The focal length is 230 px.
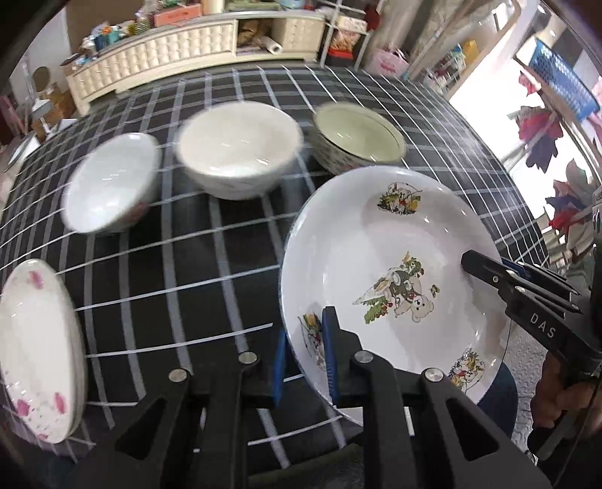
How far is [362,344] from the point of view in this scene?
4.99 inches

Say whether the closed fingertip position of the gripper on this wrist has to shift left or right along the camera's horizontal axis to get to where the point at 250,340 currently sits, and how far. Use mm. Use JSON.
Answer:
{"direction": "left", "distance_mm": 42}

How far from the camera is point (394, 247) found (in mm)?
156

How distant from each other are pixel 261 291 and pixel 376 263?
9.5cm

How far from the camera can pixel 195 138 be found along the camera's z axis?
0.599ft

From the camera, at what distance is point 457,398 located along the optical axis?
1.97 inches

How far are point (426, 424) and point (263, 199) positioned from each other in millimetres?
217

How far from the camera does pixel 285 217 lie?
21.7 centimetres

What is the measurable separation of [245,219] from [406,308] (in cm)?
15.7

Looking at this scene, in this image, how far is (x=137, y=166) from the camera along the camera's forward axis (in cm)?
17.6

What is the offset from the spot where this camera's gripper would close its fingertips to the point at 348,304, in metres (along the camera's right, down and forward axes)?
(0.027, -0.003, 0.003)

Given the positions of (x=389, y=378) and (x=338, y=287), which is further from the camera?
(x=338, y=287)

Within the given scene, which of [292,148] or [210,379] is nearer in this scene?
[210,379]

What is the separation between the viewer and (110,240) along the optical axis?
0.570 ft

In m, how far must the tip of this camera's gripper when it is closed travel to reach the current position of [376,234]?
0.074

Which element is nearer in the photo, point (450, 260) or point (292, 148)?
point (450, 260)

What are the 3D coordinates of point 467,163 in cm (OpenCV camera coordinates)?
(31.7, -17.3, 34.0)

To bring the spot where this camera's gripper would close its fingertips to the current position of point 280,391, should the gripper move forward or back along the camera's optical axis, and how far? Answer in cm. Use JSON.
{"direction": "back", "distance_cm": 6.2}

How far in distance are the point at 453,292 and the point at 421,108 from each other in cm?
44.5

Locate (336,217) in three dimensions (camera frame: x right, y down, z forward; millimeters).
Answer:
(20, -22, 141)

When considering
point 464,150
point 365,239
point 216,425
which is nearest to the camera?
point 216,425

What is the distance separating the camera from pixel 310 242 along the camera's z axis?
0.410ft

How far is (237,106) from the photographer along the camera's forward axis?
0.642 feet

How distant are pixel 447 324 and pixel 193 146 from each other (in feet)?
0.860

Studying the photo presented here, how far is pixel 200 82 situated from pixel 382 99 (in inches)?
13.63

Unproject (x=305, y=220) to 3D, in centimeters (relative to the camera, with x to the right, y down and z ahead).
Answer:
(0.1, -1.7, 12.2)

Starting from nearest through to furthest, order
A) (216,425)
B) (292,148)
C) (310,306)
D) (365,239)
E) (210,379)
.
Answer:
1. (216,425)
2. (210,379)
3. (310,306)
4. (365,239)
5. (292,148)
